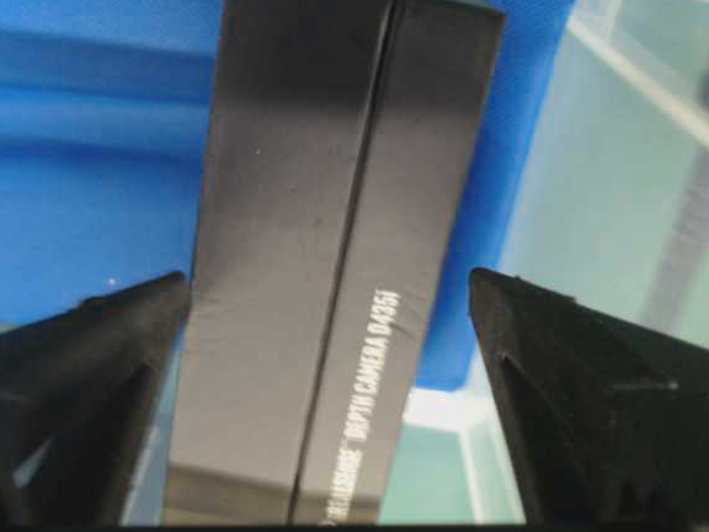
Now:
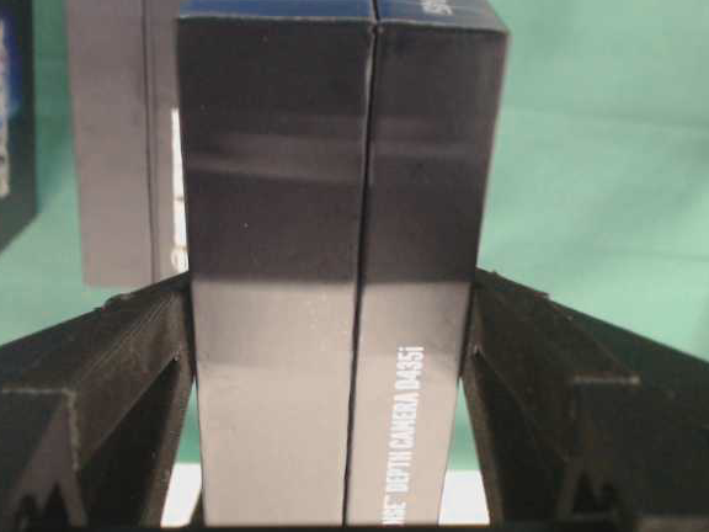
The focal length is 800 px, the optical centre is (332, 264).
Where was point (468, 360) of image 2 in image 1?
moved
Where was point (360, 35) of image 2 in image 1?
moved
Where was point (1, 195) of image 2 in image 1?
out of view
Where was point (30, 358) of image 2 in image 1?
on the gripper
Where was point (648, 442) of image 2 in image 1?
on the gripper
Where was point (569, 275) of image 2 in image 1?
out of view
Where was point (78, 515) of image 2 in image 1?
on the gripper
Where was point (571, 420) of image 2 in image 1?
on the gripper
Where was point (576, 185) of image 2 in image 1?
out of view
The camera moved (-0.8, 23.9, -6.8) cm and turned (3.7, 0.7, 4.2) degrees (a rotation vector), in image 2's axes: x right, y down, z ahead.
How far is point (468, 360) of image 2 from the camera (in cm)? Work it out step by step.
In image 1: it moved, so can't triangulate
Depth by eye ~ 15.0 cm
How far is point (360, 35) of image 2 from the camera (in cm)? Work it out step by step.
In image 1: it moved, so can't triangulate
Depth by eye ~ 11.9 cm
